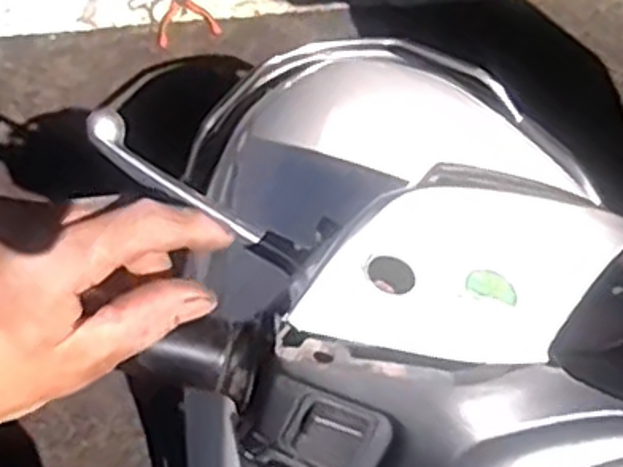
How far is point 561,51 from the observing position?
1607 mm

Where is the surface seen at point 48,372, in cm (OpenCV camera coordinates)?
(-10.1, 5.3, 35.0)

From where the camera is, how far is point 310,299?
1.170 ft

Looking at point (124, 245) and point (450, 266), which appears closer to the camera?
point (124, 245)

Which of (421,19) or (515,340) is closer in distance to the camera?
(515,340)

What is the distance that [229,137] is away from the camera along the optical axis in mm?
983

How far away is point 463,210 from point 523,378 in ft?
0.260

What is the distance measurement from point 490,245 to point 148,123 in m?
1.254

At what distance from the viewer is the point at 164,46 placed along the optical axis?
1.596 m

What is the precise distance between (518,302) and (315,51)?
2.314 ft

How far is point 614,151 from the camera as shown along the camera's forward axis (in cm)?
153.1

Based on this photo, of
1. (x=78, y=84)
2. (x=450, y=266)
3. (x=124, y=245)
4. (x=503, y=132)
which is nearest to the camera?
(x=124, y=245)

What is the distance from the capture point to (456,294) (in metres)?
0.368

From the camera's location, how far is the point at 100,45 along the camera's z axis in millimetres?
1594

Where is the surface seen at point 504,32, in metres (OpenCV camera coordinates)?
(0.350, -0.366, 1.634)

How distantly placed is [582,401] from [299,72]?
2.313 ft

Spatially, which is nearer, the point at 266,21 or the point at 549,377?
the point at 549,377

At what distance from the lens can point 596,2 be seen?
1.613 m

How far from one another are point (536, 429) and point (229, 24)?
1343 millimetres

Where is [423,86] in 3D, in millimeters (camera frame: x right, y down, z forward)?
(118, -156, 956)

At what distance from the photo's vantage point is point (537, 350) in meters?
0.356

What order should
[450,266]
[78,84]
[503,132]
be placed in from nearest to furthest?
[450,266], [503,132], [78,84]

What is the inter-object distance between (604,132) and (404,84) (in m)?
0.712
